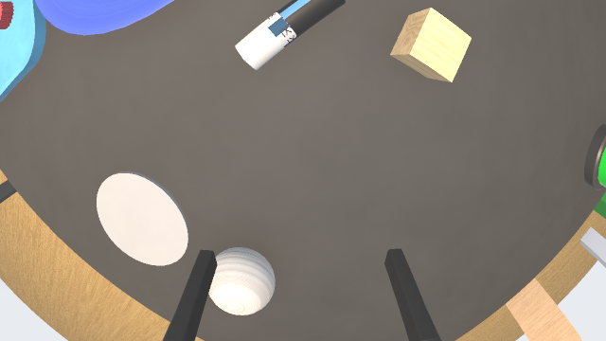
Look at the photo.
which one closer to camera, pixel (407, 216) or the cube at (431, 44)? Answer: The cube at (431, 44)
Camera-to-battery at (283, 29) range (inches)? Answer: 5.4 in
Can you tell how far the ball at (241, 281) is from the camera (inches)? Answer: 6.8 in
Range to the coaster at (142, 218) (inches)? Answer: 7.9 in
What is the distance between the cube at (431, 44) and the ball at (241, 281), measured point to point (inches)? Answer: 7.7 in
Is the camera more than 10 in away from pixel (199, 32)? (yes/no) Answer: No
